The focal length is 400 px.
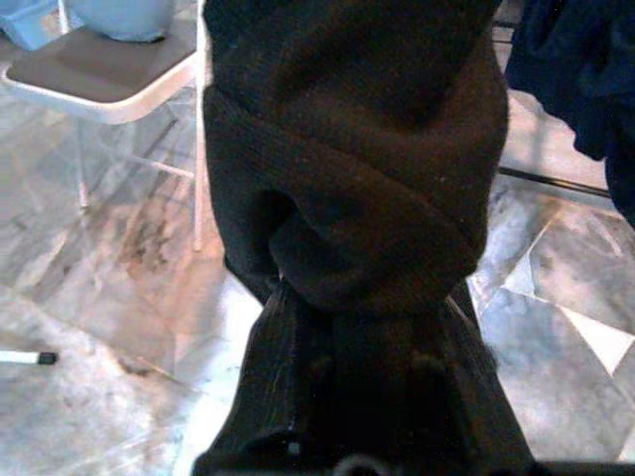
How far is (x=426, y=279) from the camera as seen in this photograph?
0.198ft

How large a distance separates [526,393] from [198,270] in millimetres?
726

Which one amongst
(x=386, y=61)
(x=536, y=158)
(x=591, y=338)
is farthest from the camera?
(x=536, y=158)

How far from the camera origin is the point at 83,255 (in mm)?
1007

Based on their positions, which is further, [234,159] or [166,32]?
[166,32]

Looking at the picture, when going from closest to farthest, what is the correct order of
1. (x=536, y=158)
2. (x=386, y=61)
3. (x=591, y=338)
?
(x=386, y=61) → (x=591, y=338) → (x=536, y=158)

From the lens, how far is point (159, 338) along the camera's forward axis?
0.866 metres

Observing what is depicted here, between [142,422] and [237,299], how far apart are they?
0.296 metres

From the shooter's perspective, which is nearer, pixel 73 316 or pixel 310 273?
pixel 310 273

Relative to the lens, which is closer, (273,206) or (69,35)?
(273,206)

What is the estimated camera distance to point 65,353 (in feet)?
2.839

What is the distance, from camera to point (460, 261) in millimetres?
61

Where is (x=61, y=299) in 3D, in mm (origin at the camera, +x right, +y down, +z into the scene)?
(-601, 155, 940)

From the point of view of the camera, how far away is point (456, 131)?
0.061m

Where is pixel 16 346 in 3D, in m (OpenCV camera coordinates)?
(-0.661, 0.247, 0.882)

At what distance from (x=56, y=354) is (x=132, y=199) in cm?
42.9

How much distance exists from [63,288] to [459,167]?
1.106m

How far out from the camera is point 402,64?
0.058m

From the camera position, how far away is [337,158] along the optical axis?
0.186ft

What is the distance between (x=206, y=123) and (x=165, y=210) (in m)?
1.077

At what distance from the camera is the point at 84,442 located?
762 millimetres

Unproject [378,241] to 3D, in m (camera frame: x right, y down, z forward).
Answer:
(0.009, 0.001, 0.058)

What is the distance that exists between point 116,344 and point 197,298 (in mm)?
192
